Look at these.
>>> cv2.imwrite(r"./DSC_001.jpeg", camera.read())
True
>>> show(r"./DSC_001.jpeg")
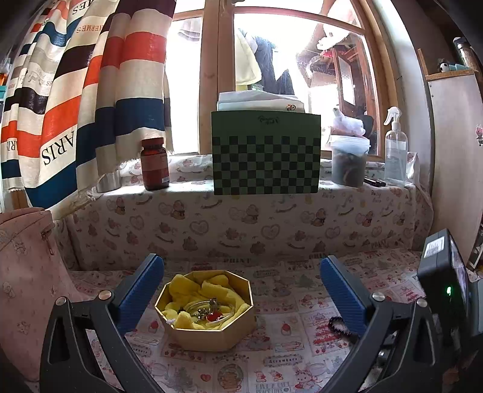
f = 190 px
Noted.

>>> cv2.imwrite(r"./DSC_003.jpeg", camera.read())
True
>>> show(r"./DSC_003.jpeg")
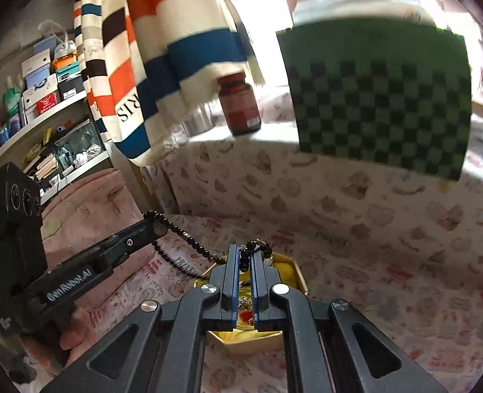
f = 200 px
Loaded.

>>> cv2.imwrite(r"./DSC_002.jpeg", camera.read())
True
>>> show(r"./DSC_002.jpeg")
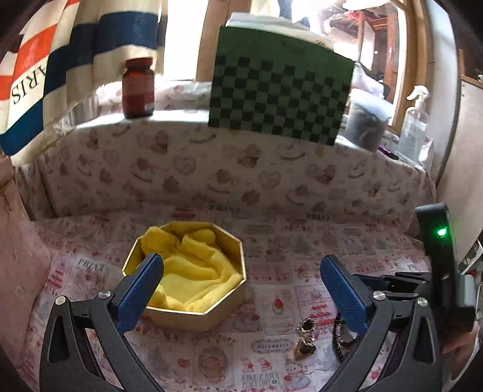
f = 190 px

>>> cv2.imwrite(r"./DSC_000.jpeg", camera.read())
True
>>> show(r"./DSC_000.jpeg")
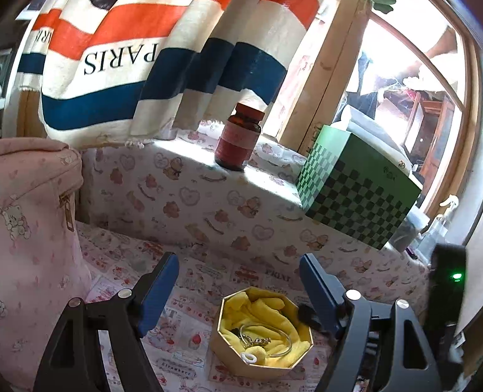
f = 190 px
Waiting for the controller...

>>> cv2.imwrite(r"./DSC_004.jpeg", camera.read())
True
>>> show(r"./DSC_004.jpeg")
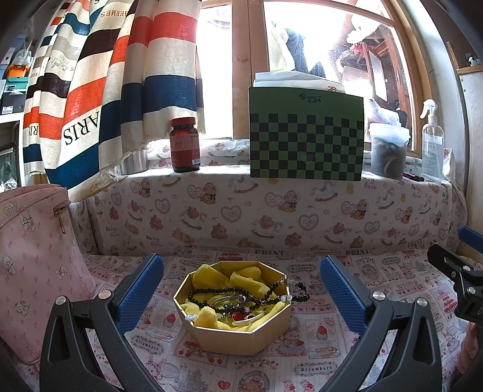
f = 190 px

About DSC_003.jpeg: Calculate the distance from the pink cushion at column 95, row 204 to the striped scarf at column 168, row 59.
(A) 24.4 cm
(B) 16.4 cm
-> A
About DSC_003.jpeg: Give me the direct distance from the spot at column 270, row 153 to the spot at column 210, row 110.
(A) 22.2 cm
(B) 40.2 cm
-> A
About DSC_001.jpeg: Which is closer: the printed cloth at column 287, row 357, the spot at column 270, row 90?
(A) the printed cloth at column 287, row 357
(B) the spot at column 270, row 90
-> A
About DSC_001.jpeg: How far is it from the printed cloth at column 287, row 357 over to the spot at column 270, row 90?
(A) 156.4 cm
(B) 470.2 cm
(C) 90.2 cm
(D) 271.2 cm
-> C
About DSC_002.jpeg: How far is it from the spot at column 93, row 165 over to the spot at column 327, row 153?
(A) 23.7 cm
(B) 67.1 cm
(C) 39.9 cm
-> C
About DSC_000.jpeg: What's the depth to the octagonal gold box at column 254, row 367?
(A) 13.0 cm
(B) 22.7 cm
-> A
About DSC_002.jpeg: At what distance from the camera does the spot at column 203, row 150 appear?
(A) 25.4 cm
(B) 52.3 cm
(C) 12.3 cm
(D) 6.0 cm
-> A
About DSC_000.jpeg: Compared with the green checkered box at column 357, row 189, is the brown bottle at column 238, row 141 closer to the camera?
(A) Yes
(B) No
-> B
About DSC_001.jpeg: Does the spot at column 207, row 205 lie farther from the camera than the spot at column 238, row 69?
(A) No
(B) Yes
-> A
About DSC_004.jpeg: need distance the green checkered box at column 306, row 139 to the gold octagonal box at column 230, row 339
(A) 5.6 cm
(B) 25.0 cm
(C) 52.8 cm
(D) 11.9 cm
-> B
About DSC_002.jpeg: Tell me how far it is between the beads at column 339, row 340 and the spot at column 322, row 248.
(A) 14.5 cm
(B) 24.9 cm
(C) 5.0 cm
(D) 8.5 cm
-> A
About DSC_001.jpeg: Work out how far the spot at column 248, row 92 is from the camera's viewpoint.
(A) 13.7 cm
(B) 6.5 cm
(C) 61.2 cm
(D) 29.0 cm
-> D
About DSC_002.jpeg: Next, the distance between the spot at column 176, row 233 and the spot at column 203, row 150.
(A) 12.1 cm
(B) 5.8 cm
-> A
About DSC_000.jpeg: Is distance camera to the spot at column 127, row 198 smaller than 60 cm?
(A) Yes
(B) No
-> A
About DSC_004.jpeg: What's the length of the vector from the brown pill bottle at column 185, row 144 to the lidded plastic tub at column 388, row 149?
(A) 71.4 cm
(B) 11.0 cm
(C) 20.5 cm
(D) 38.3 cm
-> D
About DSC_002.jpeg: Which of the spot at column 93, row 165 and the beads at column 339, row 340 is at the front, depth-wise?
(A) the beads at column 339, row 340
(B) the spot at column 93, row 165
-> A
